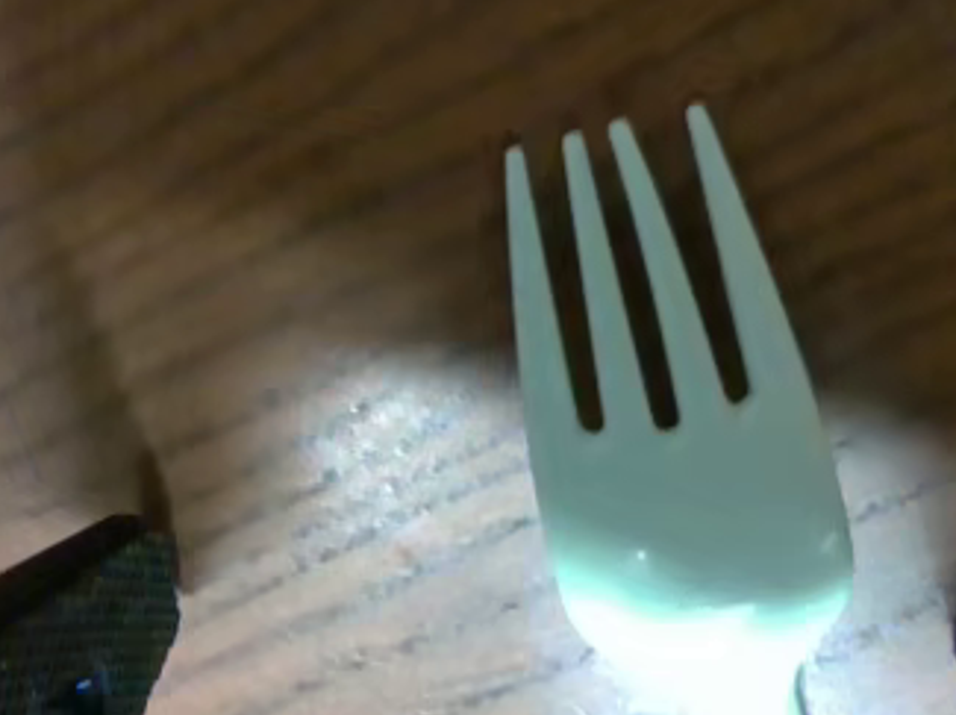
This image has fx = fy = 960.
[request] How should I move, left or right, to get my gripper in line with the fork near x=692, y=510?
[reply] Right, as far as I can tell.
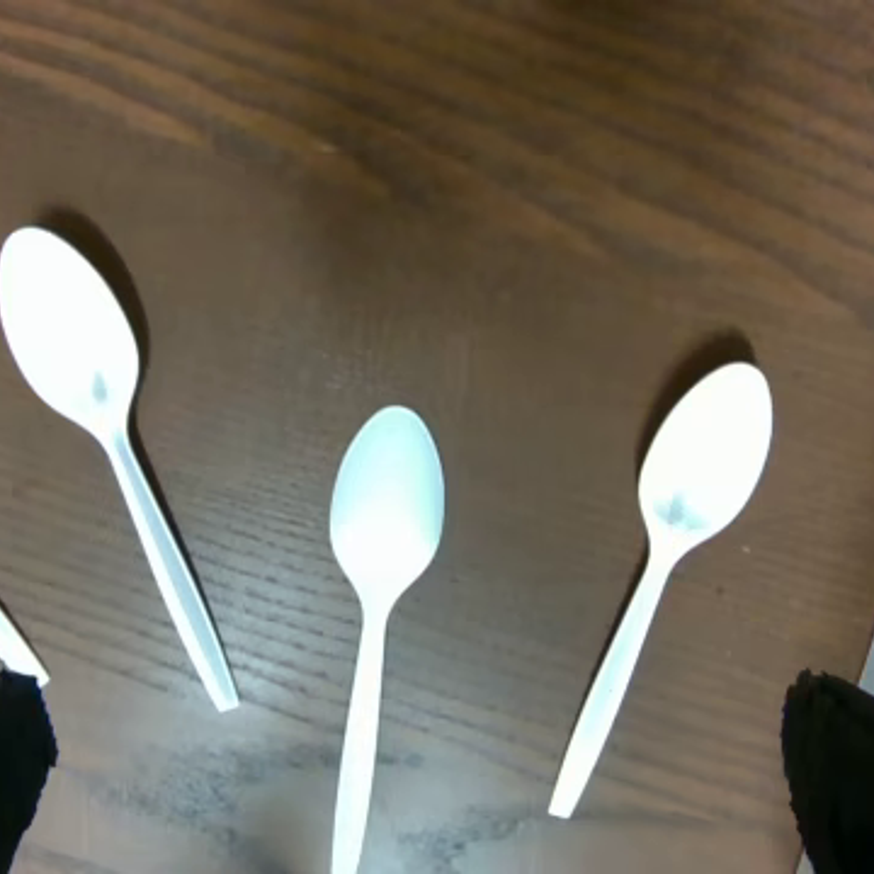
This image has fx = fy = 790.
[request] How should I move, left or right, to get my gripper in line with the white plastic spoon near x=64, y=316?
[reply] Left, as far as I can tell.
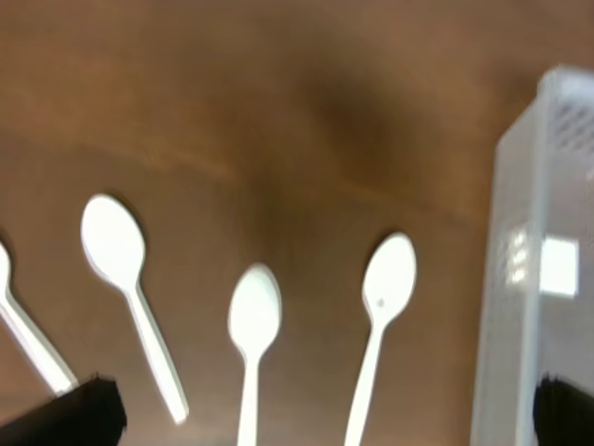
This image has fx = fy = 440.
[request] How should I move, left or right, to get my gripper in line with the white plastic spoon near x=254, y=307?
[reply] Left, as far as I can tell.
